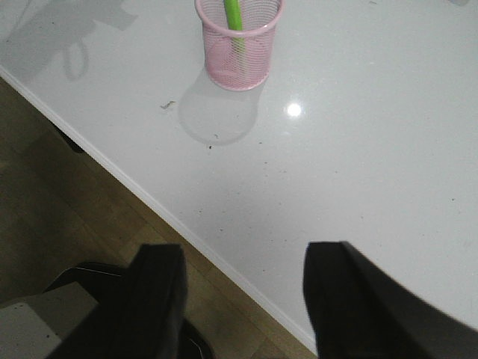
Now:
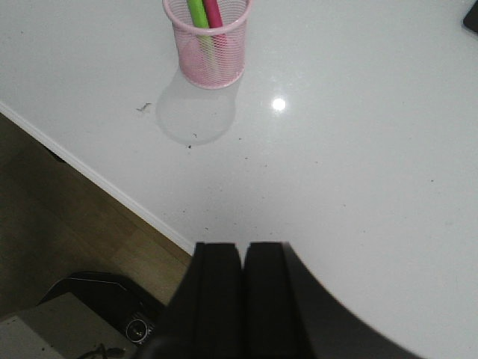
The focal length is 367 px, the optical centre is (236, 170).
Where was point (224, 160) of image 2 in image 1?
[243, 163]
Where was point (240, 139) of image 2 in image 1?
[260, 143]
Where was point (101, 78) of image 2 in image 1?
[127, 74]
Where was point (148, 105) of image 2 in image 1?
[171, 103]
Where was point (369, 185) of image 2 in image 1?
[388, 199]
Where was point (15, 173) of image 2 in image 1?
[31, 161]
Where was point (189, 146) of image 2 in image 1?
[209, 147]
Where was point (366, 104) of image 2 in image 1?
[390, 116]
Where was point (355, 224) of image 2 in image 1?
[371, 236]
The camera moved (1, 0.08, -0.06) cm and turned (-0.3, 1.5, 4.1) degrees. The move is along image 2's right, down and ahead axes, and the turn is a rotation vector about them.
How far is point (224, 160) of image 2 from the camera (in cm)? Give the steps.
In image 1: (243, 163)
Lens distortion: small
With the camera's turn undone = (243, 163) rotated by (0.3, -1.5, -4.1) degrees = (233, 161)
Shift in x = 233 - 224 = 9 px, too small to triangulate
Depth ≈ 41.0 cm
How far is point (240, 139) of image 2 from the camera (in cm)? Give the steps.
In image 1: (260, 143)
Lens distortion: small
With the camera's turn undone = (260, 143) rotated by (0.3, -1.5, -4.1) degrees = (248, 140)
Shift in x = 248 - 240 = 8 px, too small to triangulate
Depth ≈ 41.9 cm
